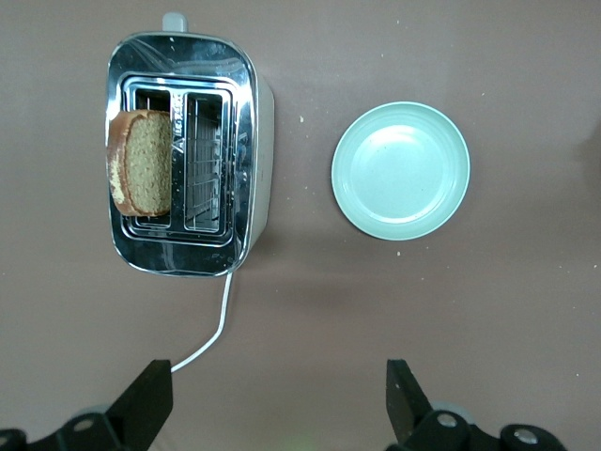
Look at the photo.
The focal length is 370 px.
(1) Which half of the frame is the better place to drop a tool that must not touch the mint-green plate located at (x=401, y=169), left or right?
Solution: left
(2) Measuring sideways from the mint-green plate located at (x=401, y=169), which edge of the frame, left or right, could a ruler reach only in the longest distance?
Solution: left
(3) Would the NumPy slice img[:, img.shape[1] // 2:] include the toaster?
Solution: no
